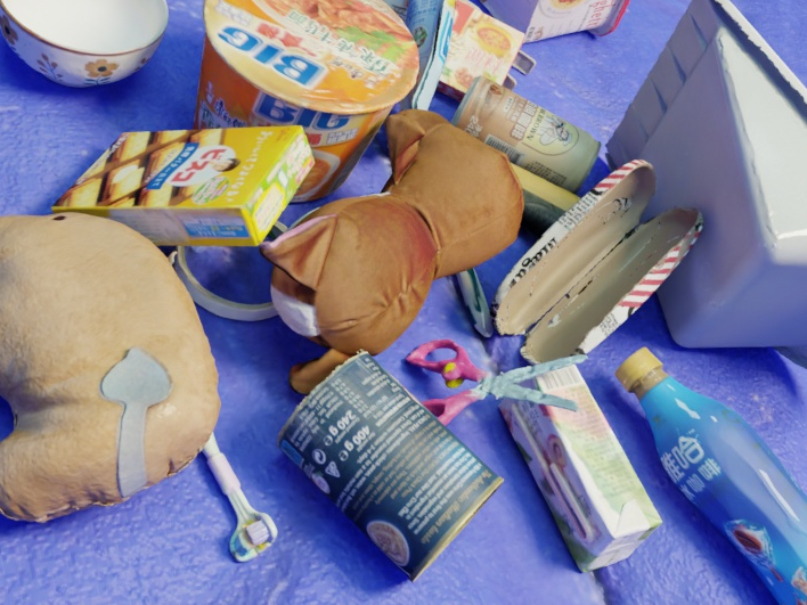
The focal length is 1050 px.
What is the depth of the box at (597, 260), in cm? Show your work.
Opposite edges: (496, 330), (654, 172)
Actual size ~ 15.6 cm
Apparent size = sqrt((654 - 496)**2 + (330 - 172)**2) = 223 px
Distance = focal length * actual size / apparent size = 1050 * 15.6 / 223 = 73.5 cm
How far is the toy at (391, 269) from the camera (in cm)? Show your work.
Opposite edges: (288, 382), (521, 186)
Actual size ~ 19.3 cm
Apparent size = sqrt((521 - 288)**2 + (382 - 186)**2) = 304 px
Distance = focal length * actual size / apparent size = 1050 * 19.3 / 304 = 66.7 cm
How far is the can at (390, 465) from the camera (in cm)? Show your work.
Opposite edges: (309, 392), (459, 533)
Actual size ~ 11.7 cm
Apparent size = sqrt((459 - 309)**2 + (533 - 392)**2) = 206 px
Distance = focal length * actual size / apparent size = 1050 * 11.7 / 206 = 59.6 cm
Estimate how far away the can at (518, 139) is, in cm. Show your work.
Opposite edges: (461, 99), (591, 169)
Actual size ~ 11.9 cm
Apparent size = sqrt((591 - 461)**2 + (169 - 99)**2) = 148 px
Distance = focal length * actual size / apparent size = 1050 * 11.9 / 148 = 84.4 cm
